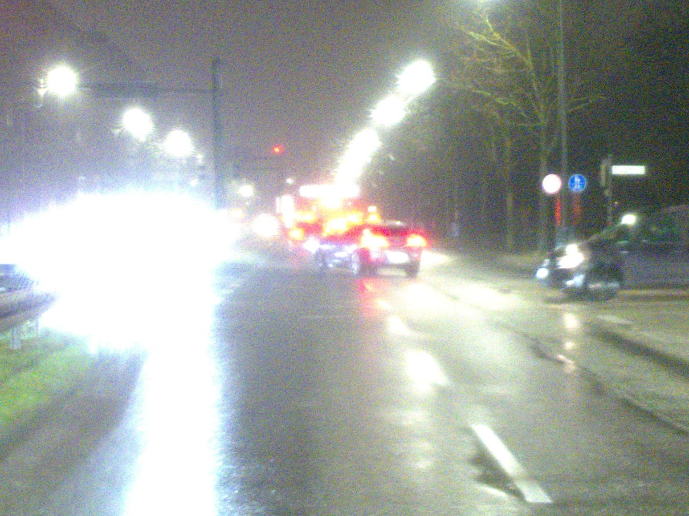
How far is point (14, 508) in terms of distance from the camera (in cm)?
831

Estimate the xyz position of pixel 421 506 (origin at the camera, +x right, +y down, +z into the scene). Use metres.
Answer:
(0.43, 1.37, 8.46)

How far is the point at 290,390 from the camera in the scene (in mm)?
14018

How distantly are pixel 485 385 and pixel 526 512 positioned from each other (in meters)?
6.09

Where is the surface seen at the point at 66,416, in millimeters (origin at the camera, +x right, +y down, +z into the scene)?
(-2113, 1195, 11575)

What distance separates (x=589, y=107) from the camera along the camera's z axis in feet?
185

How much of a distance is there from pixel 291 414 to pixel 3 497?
380cm

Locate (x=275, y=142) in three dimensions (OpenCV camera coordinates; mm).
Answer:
(-1893, -3168, 42130)

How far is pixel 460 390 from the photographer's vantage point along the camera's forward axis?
14172 mm

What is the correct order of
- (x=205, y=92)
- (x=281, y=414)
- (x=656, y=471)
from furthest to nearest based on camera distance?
1. (x=205, y=92)
2. (x=281, y=414)
3. (x=656, y=471)

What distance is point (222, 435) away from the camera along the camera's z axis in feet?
36.7

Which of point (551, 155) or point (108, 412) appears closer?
point (108, 412)

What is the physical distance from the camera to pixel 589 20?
54495 mm

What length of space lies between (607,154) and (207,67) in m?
12.6

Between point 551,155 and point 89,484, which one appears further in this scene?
point 551,155

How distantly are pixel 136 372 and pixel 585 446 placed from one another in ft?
19.6

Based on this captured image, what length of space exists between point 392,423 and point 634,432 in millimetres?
1825

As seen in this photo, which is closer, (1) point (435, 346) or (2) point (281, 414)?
(2) point (281, 414)

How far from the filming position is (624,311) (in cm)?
2431

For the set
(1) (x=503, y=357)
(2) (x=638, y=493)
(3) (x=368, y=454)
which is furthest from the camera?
(1) (x=503, y=357)

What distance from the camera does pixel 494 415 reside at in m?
12.4

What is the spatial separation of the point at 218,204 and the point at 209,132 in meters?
1.99

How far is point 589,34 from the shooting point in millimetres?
58349
